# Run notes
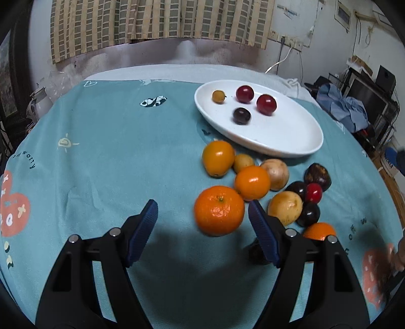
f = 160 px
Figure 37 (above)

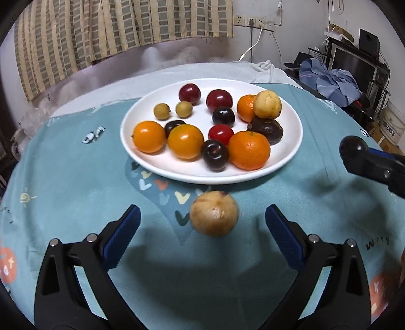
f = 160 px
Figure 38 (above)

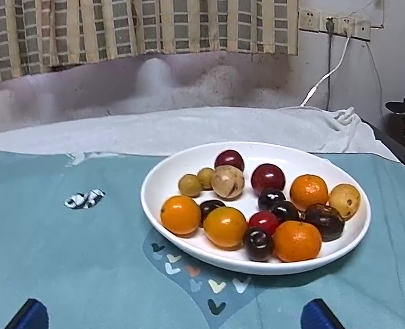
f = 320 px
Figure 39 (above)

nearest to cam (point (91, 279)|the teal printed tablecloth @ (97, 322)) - The teal printed tablecloth @ (97, 322)
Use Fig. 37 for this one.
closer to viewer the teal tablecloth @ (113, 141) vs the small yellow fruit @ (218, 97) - The teal tablecloth
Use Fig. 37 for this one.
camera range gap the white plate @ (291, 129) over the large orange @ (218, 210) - 0.150 metres
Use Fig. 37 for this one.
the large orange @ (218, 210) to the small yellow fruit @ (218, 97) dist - 0.229 metres
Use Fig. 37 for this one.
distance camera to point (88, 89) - 0.326 metres
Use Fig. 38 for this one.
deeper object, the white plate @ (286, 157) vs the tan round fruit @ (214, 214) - The white plate
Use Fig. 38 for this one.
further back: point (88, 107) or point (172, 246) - Point (88, 107)
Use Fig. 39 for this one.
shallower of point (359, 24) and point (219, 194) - Point (219, 194)
